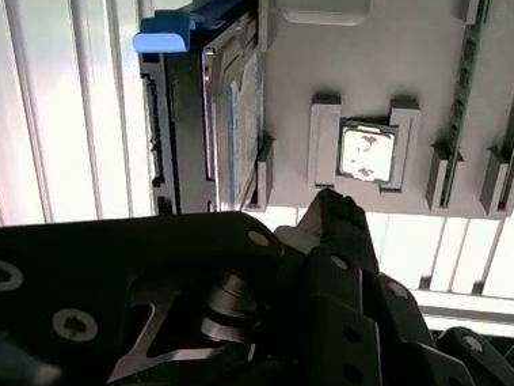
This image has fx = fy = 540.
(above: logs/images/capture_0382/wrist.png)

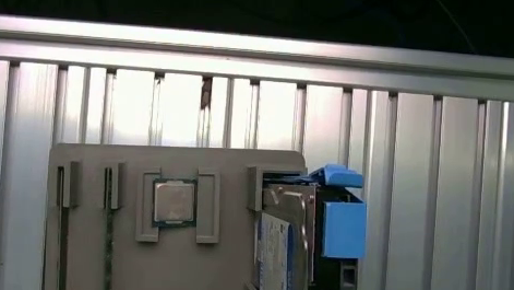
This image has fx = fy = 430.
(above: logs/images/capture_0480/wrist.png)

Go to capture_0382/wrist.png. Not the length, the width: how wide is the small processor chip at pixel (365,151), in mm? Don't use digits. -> Thirty-four millimetres.
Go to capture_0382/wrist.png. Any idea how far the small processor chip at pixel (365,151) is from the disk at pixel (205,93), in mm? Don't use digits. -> One hundred sixty-eight millimetres.
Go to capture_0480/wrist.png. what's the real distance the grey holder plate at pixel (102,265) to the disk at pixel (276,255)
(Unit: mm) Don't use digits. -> One hundred fifty millimetres.
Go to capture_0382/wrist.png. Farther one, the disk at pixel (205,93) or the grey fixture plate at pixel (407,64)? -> The grey fixture plate.
